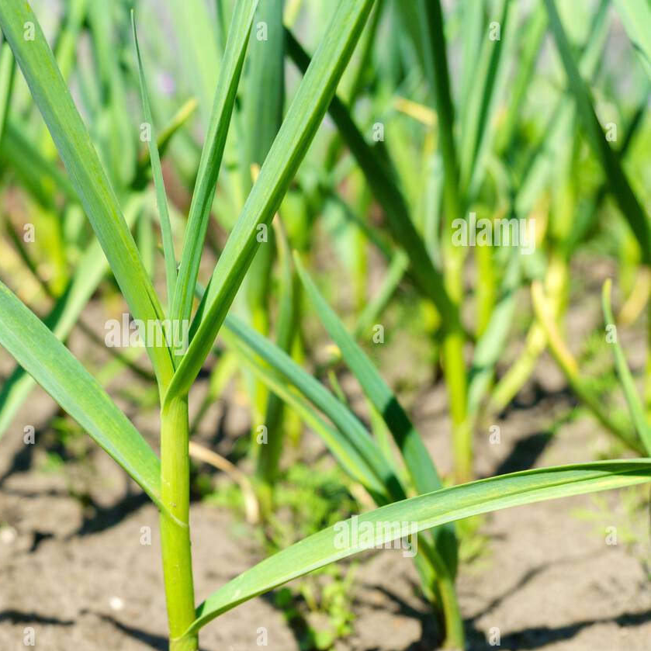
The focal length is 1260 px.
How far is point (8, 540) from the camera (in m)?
0.877
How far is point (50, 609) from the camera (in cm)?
81.0
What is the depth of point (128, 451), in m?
0.627
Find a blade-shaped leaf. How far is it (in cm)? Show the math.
Location: (375, 389)
Edges: (294, 257), (438, 489)
Size in the image = √((438 − 294)² + (489 − 257)²) = 273 px
Real size ≈ 15.1 cm
Distance from the camera = focal length × real size / size in the image = 1260 × 15.1 / 273 = 69.7 cm
